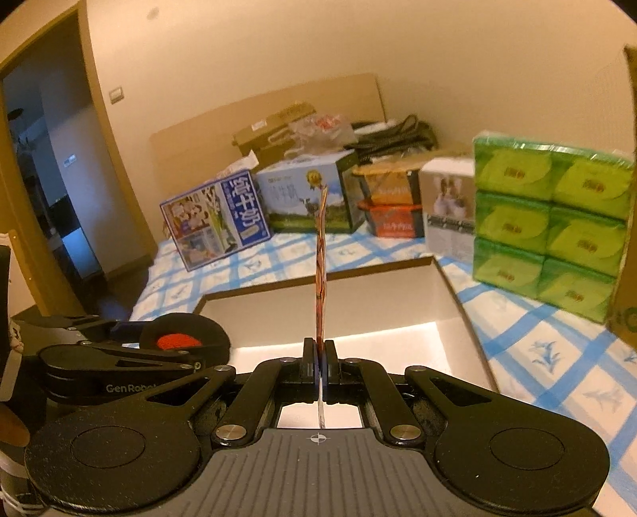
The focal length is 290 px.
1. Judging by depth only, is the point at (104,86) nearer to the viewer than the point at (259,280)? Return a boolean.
false
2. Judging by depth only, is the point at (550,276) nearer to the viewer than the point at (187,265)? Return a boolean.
true
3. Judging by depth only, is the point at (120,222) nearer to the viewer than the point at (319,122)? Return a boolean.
false
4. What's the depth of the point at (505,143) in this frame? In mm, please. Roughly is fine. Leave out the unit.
340
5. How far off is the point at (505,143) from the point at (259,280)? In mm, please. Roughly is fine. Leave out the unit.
565
